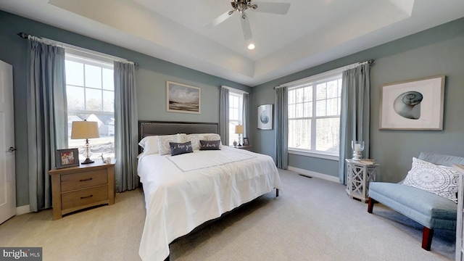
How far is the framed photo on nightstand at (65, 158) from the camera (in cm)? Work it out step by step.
Edges: (55, 158), (79, 158)
True span: about 34.6 cm
Span in the image = 79 - 55 = 24 px
Focal length: about 150 px
Distance from the camera = focal length * true span / span in the image = 150 * 34.6 / 24 = 216.2 cm
